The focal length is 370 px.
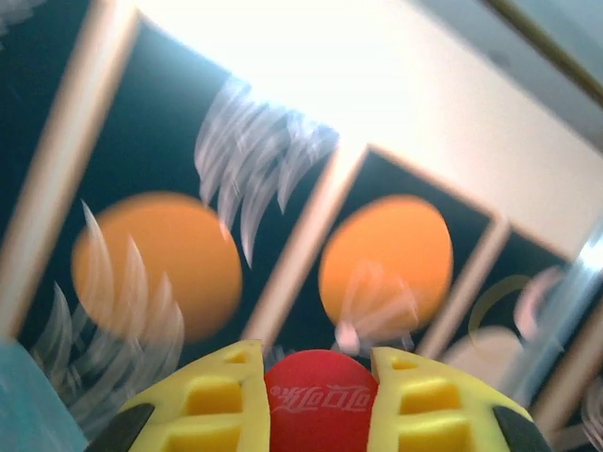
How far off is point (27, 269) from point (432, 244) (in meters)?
0.623

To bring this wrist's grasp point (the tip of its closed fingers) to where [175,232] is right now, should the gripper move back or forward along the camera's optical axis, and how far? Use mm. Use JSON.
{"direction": "forward", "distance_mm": 432}

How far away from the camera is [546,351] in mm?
793

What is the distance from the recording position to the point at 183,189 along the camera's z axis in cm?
51.3

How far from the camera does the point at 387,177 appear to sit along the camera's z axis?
601 millimetres

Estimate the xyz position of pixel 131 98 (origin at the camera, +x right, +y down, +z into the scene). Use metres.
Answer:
(-0.211, -0.162, 0.463)

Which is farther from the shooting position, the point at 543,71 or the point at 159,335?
the point at 543,71

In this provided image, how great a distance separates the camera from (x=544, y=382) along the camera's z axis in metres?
0.782

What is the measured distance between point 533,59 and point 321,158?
412 mm

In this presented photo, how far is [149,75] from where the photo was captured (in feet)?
1.517

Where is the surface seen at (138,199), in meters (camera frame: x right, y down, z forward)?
(-0.217, -0.039, 0.499)

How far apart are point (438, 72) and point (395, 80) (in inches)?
3.05

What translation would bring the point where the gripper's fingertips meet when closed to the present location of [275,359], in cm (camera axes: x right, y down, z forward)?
(-4.3, 19.1, 54.4)

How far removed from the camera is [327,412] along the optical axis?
3.22 inches

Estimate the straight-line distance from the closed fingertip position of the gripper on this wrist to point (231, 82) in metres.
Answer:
0.469

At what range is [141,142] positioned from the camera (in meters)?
0.481

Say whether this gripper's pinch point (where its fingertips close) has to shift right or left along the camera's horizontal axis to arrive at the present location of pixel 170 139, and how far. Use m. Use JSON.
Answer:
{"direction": "left", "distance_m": 0.172}

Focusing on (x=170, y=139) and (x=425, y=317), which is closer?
(x=170, y=139)

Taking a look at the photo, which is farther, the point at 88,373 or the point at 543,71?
the point at 543,71

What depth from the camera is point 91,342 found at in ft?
1.757

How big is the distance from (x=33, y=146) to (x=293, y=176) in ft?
1.089

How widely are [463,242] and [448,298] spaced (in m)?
0.113

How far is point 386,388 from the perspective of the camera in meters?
0.075

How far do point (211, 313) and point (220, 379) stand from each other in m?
0.530

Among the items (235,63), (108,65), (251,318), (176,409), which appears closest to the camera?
(176,409)

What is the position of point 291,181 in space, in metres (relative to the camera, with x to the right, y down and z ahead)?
(-0.012, -0.070, 0.556)

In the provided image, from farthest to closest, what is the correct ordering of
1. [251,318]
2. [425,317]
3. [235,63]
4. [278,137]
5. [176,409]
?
[425,317]
[251,318]
[278,137]
[235,63]
[176,409]
